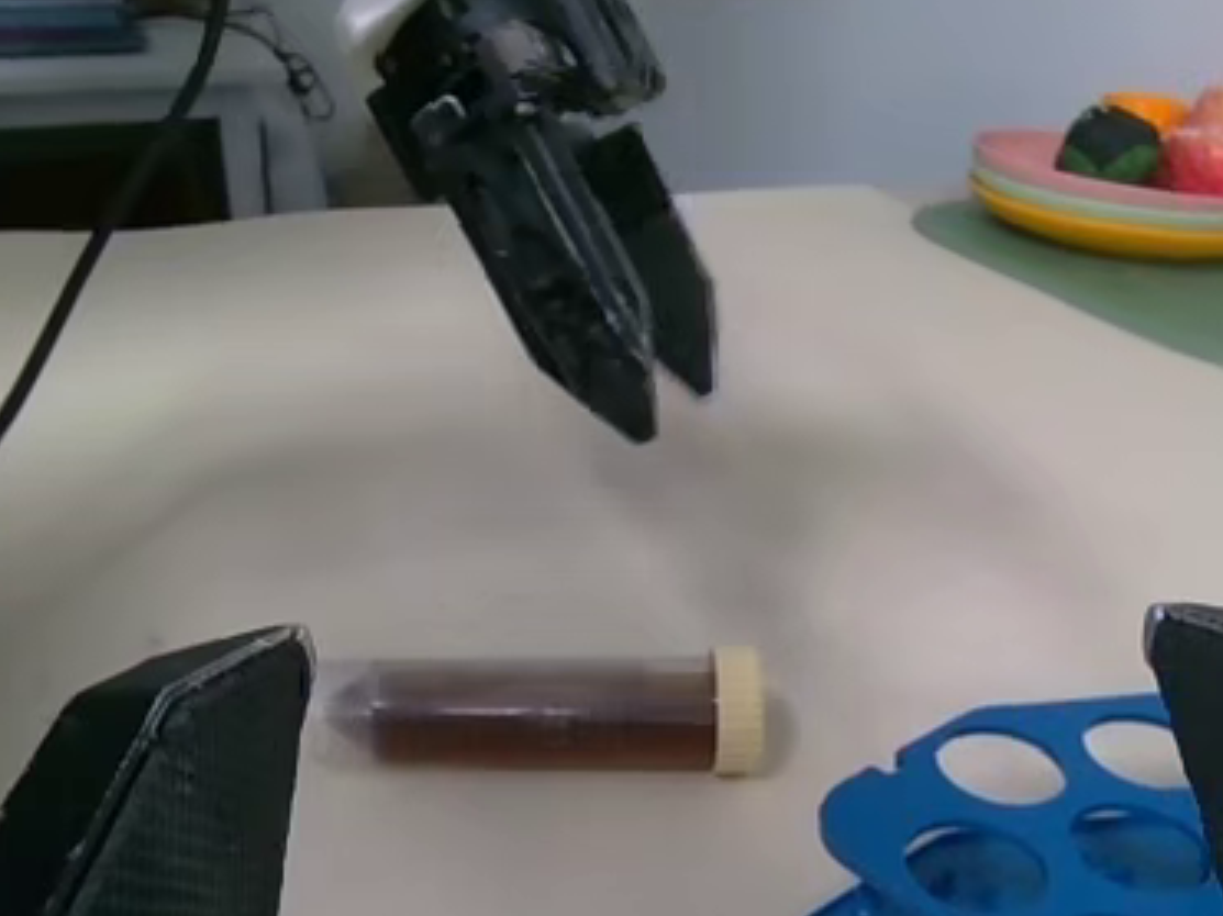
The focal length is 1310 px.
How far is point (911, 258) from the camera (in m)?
0.749
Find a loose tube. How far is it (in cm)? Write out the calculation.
Location: (542, 713)
Edge pixels: (545, 660), (545, 769)
Span in pixels = 769 − 660 = 109 px
Real span ≈ 2.7 cm
Depth = focal length × real span ÷ span in pixels = 1310 × 2.7 ÷ 109 = 32.4 cm
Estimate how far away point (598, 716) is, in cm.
32.0
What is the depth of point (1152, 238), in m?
0.724
